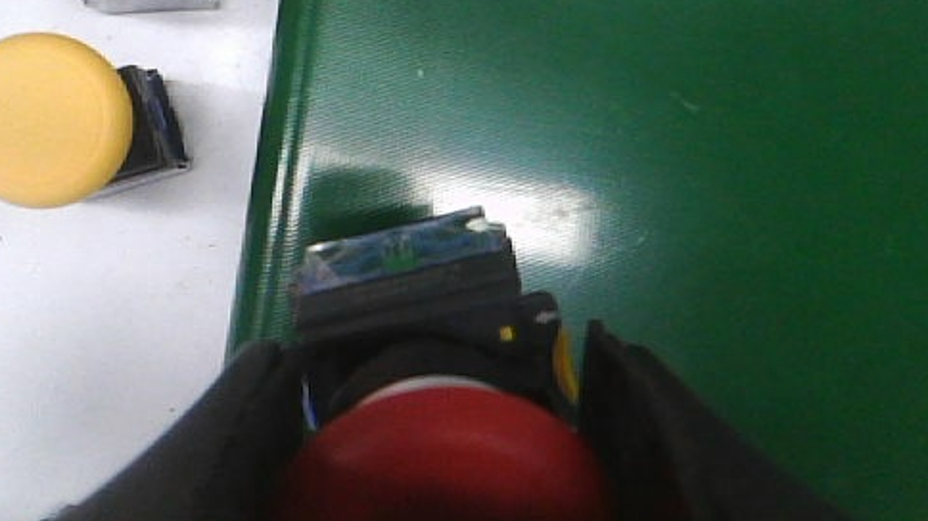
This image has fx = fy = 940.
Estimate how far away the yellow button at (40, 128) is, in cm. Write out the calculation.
Physical span ≈ 3.7 cm
Endpoints: (40, 33), (40, 205)
Span in the image = 205 − 33 = 172 px
Distance = focal length × physical span / span in the image = 940 × 3.7 / 172 = 20.2 cm
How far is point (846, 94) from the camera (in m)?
0.224
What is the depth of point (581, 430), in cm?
12.9
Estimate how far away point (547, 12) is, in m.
0.218
